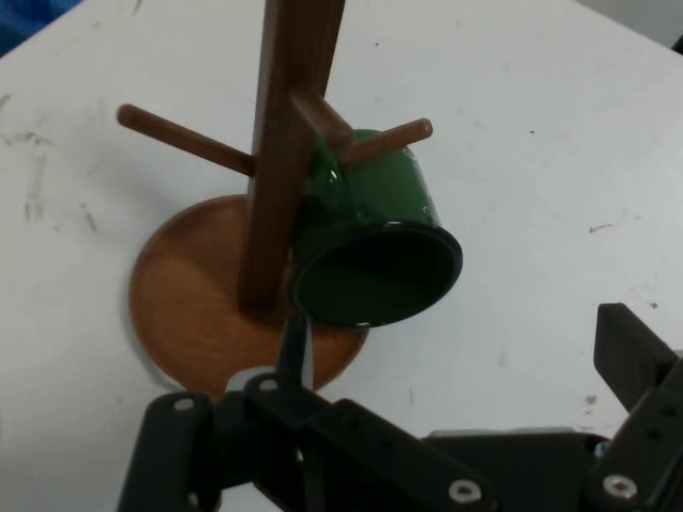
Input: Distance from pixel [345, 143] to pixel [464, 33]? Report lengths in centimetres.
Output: ~45.2 centimetres
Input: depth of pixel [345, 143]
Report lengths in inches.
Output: ~7.6 inches
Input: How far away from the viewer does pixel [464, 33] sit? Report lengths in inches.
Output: ~23.5 inches
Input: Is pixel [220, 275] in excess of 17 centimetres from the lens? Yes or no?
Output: Yes
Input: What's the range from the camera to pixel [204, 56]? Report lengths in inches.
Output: ~20.6 inches
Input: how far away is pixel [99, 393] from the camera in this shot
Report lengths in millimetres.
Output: ~367 millimetres
